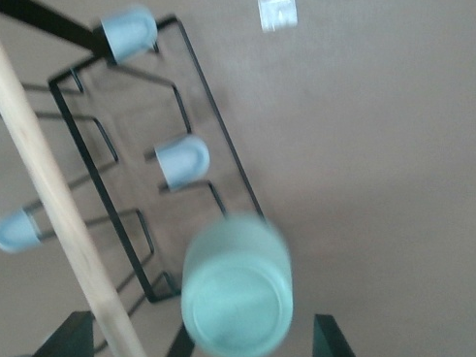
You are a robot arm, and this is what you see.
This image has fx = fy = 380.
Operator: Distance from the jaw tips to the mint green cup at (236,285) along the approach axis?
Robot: 3.1 cm
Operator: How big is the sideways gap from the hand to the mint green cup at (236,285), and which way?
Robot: right: 1.4 cm
